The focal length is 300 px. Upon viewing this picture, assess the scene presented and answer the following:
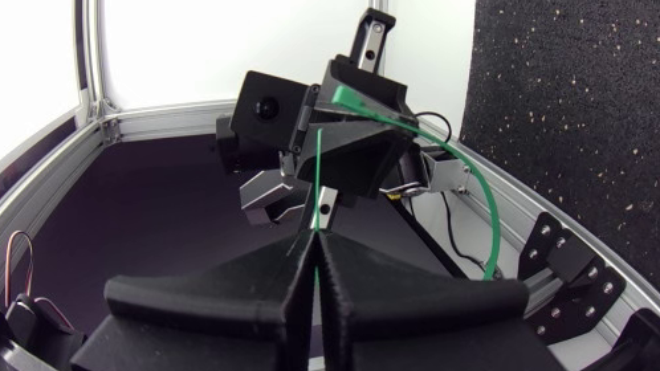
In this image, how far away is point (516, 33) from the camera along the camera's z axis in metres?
0.326

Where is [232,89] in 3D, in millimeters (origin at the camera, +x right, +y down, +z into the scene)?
(-250, -243, 715)

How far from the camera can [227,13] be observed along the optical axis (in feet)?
2.025

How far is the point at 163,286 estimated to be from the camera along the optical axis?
0.137 feet

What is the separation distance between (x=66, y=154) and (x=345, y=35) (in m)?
0.733

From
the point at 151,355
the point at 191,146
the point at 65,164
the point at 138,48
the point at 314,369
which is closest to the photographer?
the point at 151,355

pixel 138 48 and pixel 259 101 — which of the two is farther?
pixel 138 48

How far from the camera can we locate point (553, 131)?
0.306 m

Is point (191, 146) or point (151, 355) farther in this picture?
point (191, 146)

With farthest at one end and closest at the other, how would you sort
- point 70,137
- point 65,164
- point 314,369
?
1. point 70,137
2. point 65,164
3. point 314,369

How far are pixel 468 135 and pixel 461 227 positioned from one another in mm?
177

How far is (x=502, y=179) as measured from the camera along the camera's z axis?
0.386 metres

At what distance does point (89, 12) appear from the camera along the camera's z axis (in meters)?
0.461

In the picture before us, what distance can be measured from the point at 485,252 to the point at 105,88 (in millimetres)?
944

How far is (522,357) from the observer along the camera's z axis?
3.2cm

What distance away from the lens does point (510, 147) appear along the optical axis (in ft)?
1.269

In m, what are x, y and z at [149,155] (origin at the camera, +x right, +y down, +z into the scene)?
(-1.822, -0.265, 2.643)

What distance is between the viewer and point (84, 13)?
1.484 ft

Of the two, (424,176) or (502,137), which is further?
(424,176)

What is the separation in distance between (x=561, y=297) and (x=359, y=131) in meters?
0.352

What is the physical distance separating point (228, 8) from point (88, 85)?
0.413 meters

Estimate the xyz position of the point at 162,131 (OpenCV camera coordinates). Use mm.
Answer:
(-424, -128, 670)

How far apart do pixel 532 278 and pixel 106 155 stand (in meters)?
3.367
